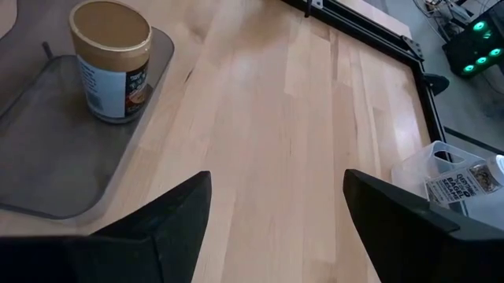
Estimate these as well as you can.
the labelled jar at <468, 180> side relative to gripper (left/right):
Right.
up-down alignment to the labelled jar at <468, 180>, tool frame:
Down: 0.133 m.
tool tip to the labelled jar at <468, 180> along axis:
0.236 m.
